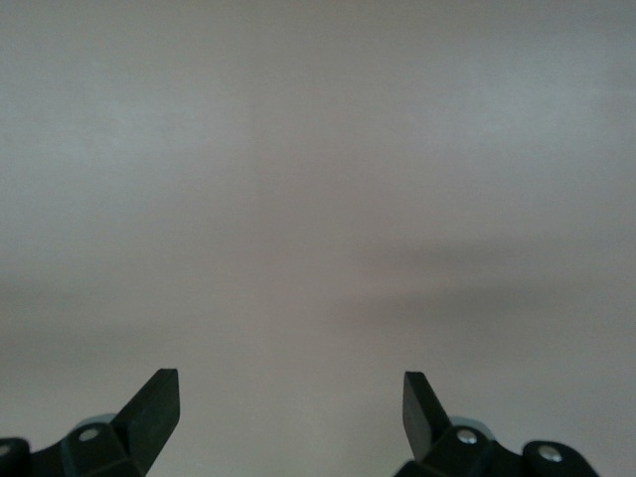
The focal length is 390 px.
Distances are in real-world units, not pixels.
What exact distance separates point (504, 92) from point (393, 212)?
218mm

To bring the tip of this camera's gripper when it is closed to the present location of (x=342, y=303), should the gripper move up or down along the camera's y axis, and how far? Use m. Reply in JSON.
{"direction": "down", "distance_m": 0.031}

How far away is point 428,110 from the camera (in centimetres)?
51.1

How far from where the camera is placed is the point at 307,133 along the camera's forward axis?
1.660 feet

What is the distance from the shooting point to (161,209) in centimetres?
51.1

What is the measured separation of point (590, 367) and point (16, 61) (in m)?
0.90

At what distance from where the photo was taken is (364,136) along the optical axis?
51.1cm

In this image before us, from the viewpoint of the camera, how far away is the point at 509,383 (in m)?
0.58

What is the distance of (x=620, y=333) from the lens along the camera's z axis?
58.1 centimetres

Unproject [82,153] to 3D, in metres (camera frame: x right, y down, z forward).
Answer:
(-0.307, -0.112, 0.493)

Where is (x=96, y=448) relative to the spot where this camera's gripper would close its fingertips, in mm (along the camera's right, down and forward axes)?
(-48, -5, -63)

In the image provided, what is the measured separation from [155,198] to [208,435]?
0.36 m

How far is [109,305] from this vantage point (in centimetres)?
52.9

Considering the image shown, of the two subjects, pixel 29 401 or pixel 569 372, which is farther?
pixel 569 372

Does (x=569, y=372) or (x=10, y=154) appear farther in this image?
(x=569, y=372)

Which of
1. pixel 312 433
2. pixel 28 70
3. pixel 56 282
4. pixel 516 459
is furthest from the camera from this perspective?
pixel 312 433

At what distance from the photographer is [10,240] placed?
1.660 feet

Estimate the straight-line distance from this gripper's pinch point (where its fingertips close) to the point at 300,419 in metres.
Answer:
0.46

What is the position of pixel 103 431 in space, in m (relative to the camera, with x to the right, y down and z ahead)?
(-0.061, 0.054, 0.107)

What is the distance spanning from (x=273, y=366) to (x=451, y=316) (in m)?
0.27

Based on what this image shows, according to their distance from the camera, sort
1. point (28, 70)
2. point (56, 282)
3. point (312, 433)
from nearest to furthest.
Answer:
point (28, 70)
point (56, 282)
point (312, 433)

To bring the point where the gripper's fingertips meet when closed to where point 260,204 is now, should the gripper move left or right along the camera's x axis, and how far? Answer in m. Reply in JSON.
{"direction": "left", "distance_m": 0.069}

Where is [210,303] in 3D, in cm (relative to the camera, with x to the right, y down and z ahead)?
(-15.4, 8.9, 53.7)

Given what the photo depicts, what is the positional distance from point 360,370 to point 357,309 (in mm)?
94

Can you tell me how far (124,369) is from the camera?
545 mm

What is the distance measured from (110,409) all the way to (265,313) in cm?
27.0
